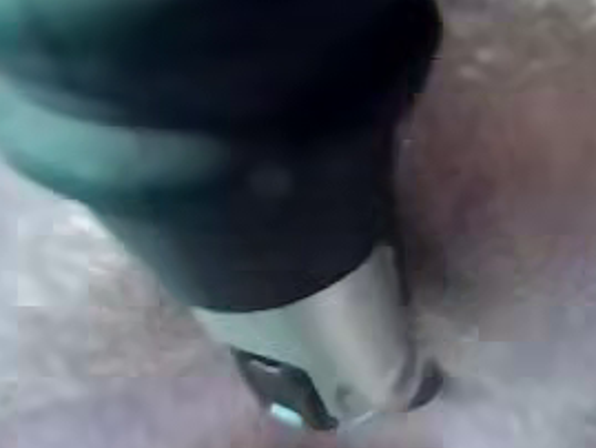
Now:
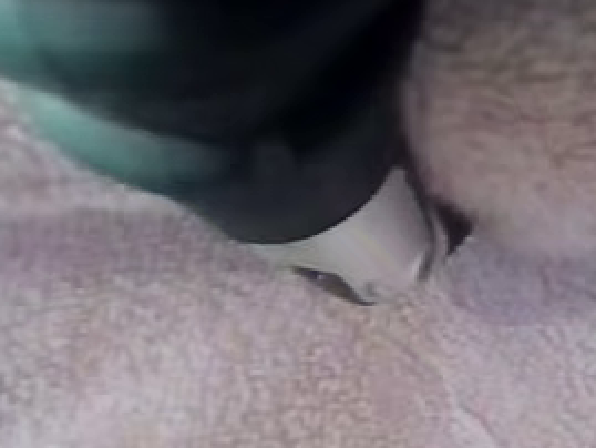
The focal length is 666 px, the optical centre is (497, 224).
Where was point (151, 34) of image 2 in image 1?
on the gripper
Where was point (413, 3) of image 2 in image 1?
on the gripper
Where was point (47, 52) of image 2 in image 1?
on the gripper
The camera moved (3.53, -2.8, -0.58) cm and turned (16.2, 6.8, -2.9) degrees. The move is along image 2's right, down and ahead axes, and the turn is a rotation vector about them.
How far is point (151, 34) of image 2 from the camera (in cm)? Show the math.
In image 1: it moves with the camera, so can't triangulate
Depth by eye ≈ 4.6 cm
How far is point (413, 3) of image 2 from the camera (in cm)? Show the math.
In image 1: it moves with the camera, so can't triangulate
Depth by eye ≈ 5.9 cm
